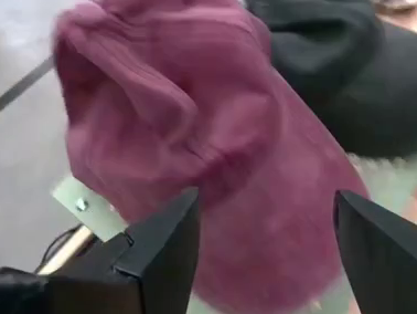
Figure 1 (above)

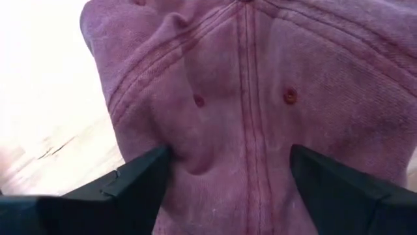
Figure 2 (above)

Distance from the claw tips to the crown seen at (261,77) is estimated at 0.05 m.
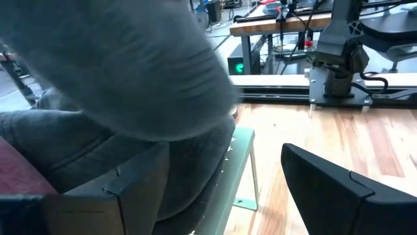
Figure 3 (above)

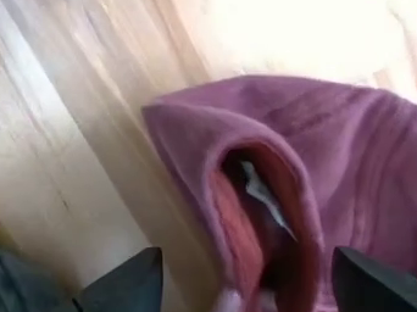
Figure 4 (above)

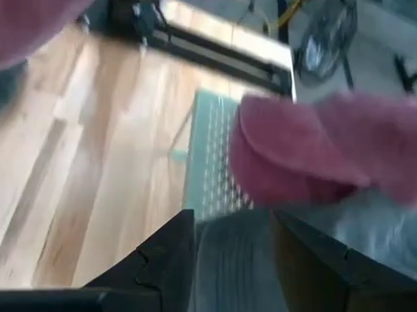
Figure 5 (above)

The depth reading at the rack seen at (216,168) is 0.34 m.
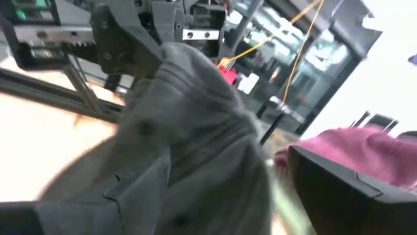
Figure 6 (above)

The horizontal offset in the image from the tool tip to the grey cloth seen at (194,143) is 0.02 m left.
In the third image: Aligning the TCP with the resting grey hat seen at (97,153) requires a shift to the left.
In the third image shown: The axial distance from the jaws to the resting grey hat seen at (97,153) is 0.03 m.
